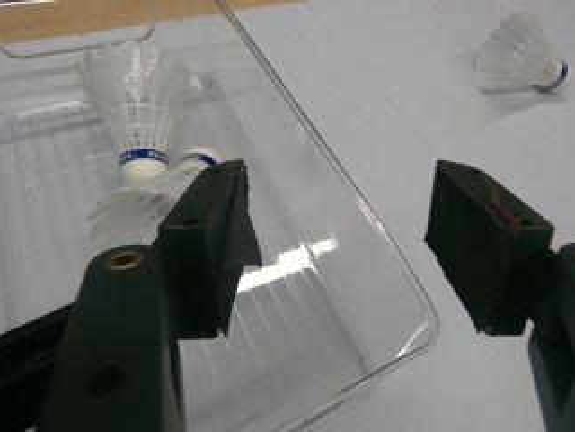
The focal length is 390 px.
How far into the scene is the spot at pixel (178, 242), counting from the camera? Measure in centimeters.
7.8cm or so.
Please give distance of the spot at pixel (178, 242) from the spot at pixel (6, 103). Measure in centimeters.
I'd say 27.1cm.
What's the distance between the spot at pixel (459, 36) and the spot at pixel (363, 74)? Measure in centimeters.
I'd say 12.9cm.
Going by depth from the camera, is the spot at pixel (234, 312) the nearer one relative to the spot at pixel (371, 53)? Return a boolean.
true
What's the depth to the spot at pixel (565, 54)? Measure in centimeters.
Roughly 37.4cm.
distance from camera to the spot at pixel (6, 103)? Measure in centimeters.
Roughly 27.6cm.
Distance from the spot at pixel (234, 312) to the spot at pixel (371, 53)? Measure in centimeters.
About 26.0cm.
